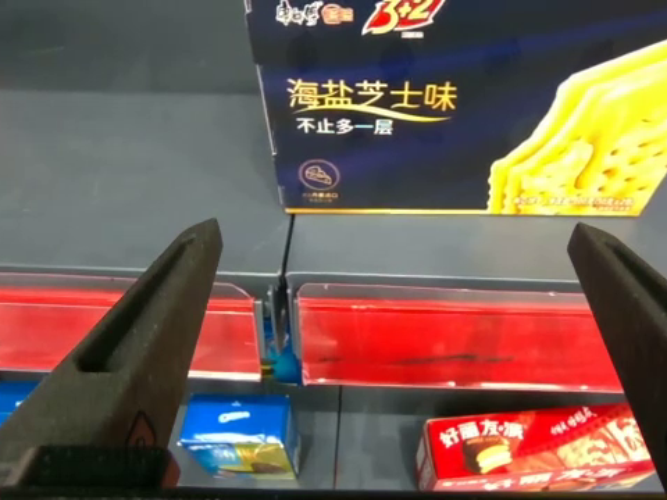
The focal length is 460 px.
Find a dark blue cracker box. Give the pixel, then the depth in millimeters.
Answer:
(507, 104), 159 millimeters

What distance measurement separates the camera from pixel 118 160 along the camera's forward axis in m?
0.239

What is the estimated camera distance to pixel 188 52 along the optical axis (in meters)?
0.297

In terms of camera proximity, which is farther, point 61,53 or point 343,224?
point 61,53

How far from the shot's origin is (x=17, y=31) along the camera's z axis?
322mm

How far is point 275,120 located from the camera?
0.172 metres

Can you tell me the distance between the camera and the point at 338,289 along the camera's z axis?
0.603 ft

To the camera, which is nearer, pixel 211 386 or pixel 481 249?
pixel 481 249

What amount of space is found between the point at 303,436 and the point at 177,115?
39.9 centimetres

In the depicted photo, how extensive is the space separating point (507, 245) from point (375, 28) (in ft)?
0.343

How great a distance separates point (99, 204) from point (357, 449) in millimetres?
408

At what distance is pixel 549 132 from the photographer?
16.6cm

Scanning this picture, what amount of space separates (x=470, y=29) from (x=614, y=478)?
43.6 cm

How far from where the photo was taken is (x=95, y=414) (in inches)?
2.73

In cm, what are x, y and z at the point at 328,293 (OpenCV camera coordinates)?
(-0.2, 1.8, 18.4)

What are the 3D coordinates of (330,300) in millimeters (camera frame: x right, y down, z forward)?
(-1, 20, 182)

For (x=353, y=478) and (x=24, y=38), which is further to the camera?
(x=353, y=478)

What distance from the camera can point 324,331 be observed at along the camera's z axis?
186 millimetres
